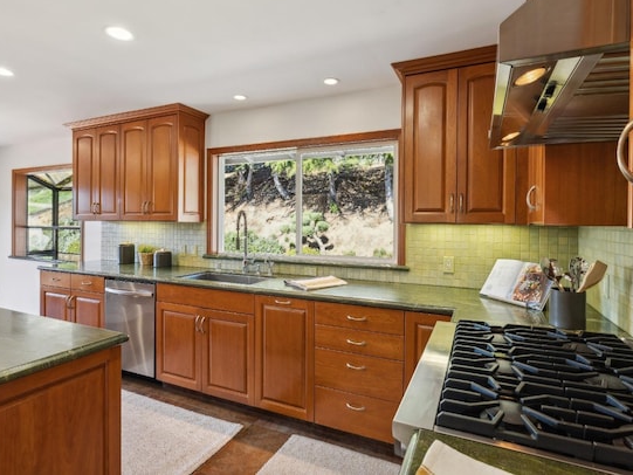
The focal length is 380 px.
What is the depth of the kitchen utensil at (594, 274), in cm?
166.0
